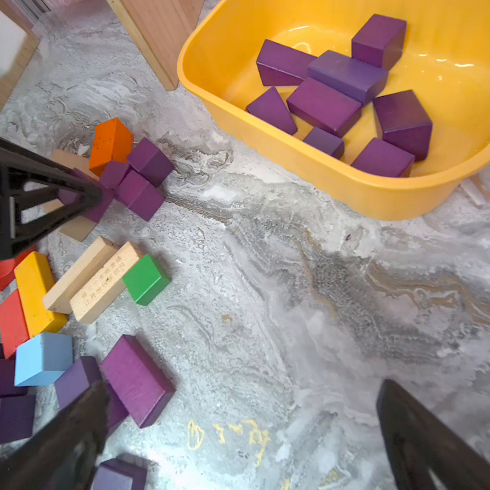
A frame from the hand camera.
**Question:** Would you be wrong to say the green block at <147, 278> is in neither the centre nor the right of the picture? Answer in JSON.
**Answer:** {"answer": "no"}

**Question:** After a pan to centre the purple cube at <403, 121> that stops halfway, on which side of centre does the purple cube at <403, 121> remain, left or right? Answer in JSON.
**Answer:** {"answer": "right"}

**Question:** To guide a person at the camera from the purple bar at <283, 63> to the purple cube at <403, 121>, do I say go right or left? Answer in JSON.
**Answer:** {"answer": "right"}

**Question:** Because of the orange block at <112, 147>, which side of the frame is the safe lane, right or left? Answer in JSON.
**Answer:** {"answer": "right"}

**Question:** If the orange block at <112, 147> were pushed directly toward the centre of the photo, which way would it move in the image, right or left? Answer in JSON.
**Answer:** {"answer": "right"}

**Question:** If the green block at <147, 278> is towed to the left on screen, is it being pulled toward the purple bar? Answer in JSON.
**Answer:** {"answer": "no"}

